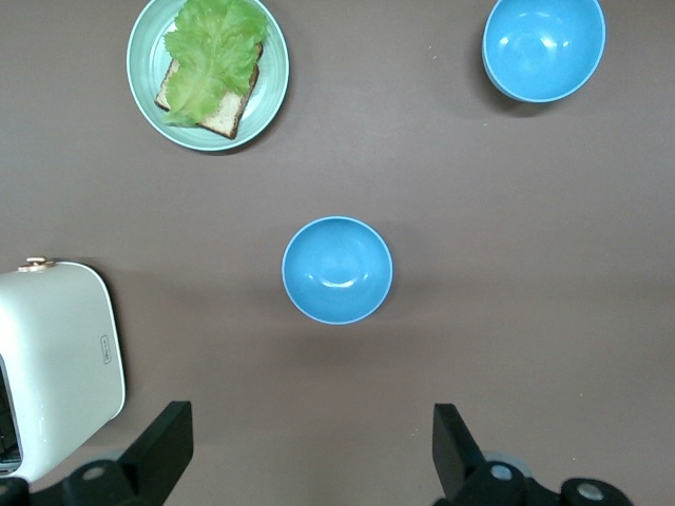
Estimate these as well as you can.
Estimate the distance that separates the smooth sky-blue plastic bowl at pixel 335,266 and the white toaster at pixel 61,387.
I get 346 millimetres.
What is the distance between the camera and the smooth sky-blue plastic bowl at pixel 335,266?
The depth is 538 millimetres.
I need the width of the smooth sky-blue plastic bowl at pixel 335,266.
About 137 millimetres across.
